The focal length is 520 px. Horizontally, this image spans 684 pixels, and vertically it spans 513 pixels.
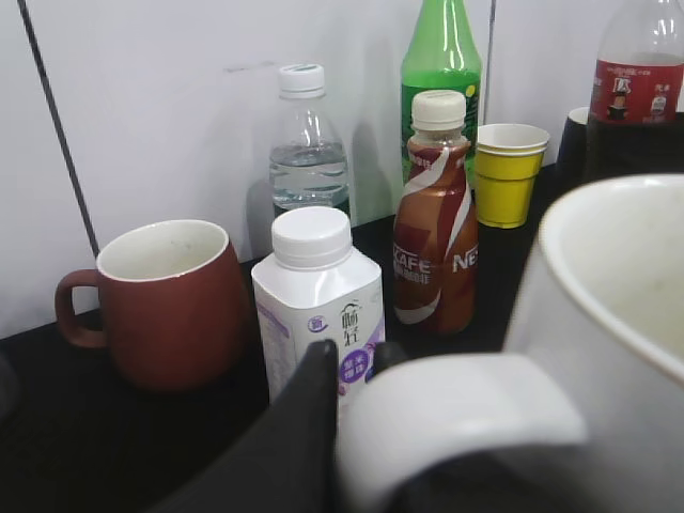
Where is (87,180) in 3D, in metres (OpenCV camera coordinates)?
(-0.182, -0.042, 0.378)

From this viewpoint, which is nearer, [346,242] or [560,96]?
[346,242]

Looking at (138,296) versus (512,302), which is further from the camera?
(512,302)

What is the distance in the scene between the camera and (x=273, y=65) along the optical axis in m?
0.420

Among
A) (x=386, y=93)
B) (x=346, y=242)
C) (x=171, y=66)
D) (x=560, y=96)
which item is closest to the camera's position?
(x=346, y=242)

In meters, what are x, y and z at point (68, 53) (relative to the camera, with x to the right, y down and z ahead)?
(-0.179, -0.121, 0.347)

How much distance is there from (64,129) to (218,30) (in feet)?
0.424

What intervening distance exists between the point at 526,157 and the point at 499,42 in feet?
0.443

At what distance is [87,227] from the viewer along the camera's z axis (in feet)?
1.271

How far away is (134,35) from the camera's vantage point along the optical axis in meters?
0.363

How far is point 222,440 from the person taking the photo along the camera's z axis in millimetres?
287

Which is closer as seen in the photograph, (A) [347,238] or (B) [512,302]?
(A) [347,238]

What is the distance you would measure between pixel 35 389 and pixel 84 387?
3.1 cm

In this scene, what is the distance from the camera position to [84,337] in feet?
1.109

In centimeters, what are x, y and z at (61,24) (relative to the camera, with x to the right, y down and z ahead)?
(-18.0, -13.7, 33.9)

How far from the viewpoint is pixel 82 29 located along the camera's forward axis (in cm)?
34.7

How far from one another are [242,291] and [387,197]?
0.235 m

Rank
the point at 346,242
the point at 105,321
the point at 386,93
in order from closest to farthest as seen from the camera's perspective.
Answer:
the point at 346,242 < the point at 105,321 < the point at 386,93

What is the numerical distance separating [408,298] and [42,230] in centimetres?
26.1

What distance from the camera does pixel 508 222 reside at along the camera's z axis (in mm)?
503

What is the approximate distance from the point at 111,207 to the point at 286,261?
0.666 feet

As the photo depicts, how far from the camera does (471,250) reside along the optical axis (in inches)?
13.41

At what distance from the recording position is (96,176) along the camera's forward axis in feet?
1.248
